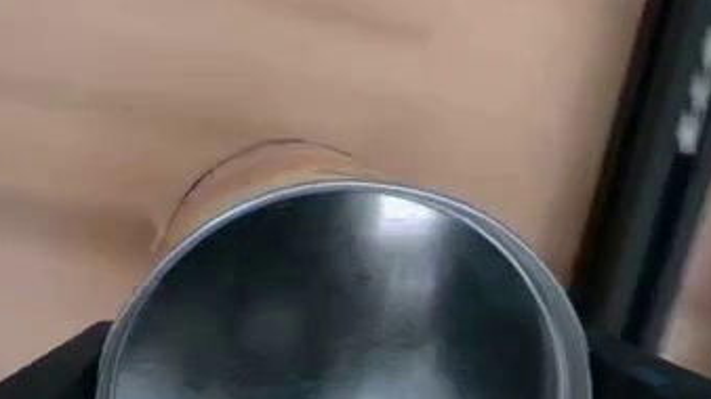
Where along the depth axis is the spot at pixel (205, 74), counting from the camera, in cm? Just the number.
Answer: 18.2
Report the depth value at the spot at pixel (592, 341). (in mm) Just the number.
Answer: 100
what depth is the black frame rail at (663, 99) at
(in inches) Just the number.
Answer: 7.4
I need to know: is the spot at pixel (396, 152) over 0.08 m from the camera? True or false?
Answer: true
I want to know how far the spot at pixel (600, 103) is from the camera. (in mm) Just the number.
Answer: 204
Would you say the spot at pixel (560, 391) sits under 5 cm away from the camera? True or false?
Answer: false
